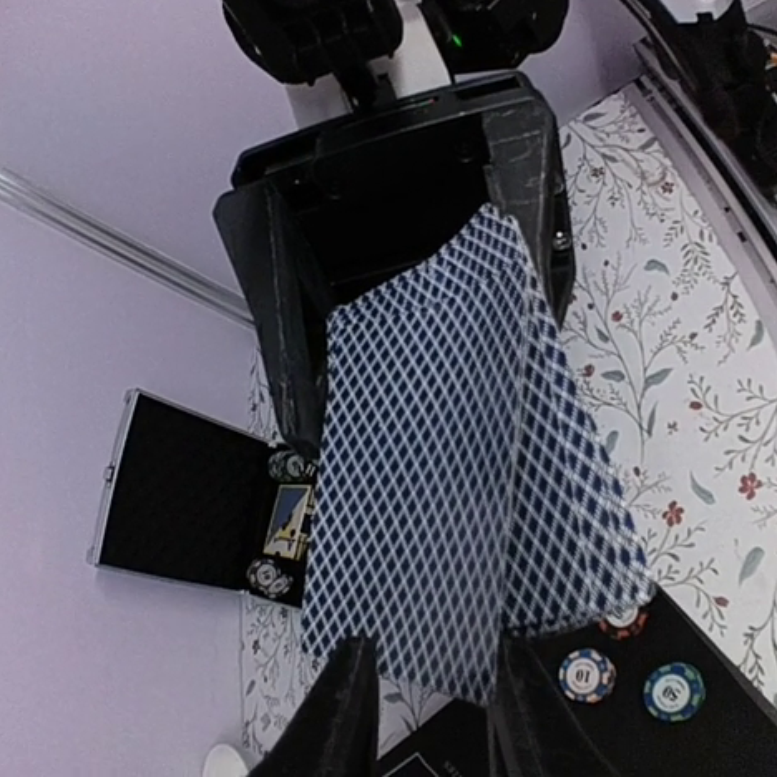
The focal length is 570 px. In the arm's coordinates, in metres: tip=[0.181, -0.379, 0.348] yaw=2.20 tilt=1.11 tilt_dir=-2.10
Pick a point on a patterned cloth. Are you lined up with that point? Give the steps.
Patterned cloth: at (474, 523)
Spot straight below the gripper: (457, 658)
Gap right in the image ~ 0.006 m
Gap up in the image ~ 0.025 m
Image right, in the arm's axes = (cos(yaw), sin(yaw)) = (cos(2.20), sin(2.20)) = (-0.589, 0.808)
Image up, in the arm's axes = (-sin(yaw), cos(yaw)) = (-0.808, -0.589)
Move = gap right * image right + gap up * image up = 0.006 * (-0.589, 0.808) + 0.025 * (-0.808, -0.589) = (-0.024, -0.010) m
Target = tip + move = (0.181, -0.379) + (-0.024, -0.010) = (0.157, -0.389) m
Length of the move = sqrt((-0.024)**2 + (-0.010)**2) = 0.026 m
Lined up (within 0.02 m)? 0.026 >= 0.02, so no
